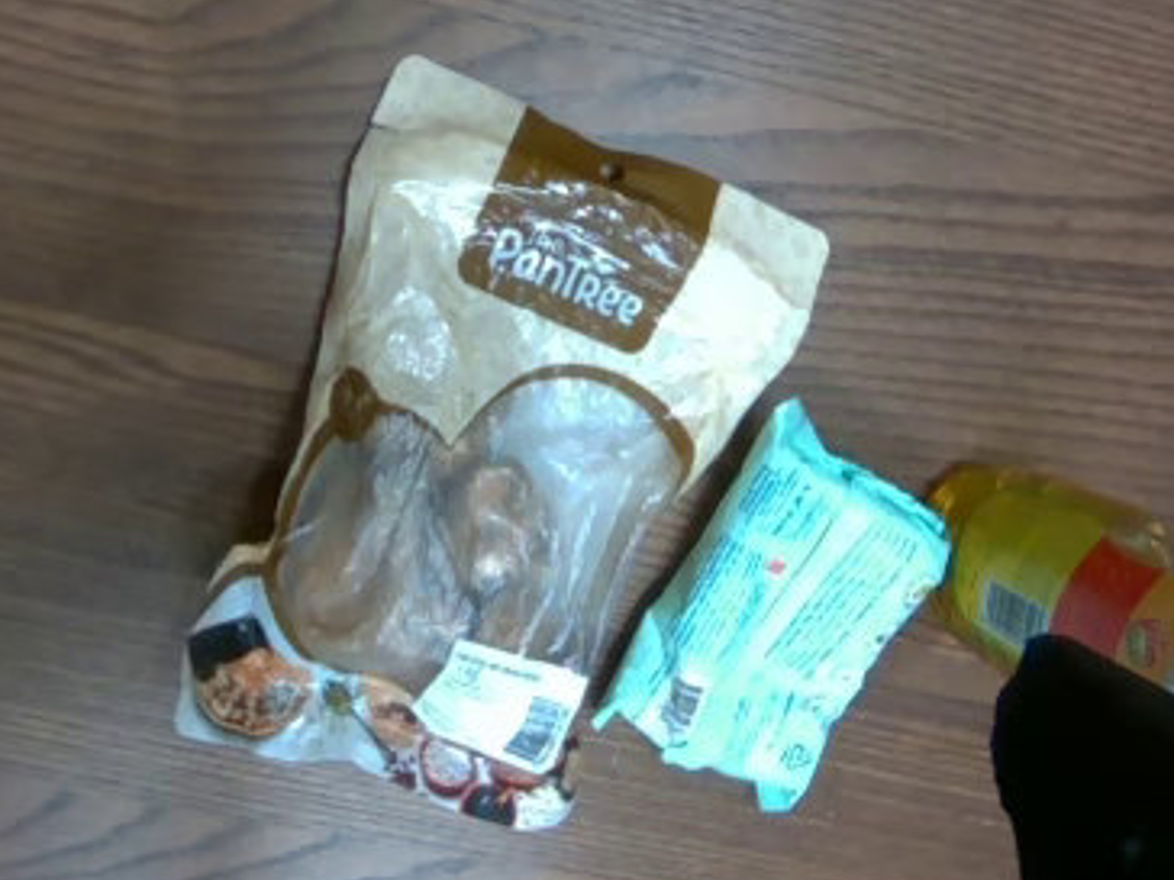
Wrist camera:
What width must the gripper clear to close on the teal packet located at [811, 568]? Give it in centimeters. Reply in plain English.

The physical width of the teal packet located at [811, 568] comes out to 7.1 centimeters.

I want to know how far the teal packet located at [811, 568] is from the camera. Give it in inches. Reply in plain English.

The range from the camera to the teal packet located at [811, 568] is 13.2 inches.

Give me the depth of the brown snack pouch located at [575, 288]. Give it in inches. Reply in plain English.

The brown snack pouch located at [575, 288] lies at roughly 13.1 inches from the camera.

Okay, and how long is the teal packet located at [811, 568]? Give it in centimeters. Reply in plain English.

The overall length of the teal packet located at [811, 568] works out to 11.5 centimeters.

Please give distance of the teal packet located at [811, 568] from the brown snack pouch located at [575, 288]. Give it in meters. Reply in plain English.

The straight-line distance between the teal packet located at [811, 568] and the brown snack pouch located at [575, 288] is 0.118 meters.

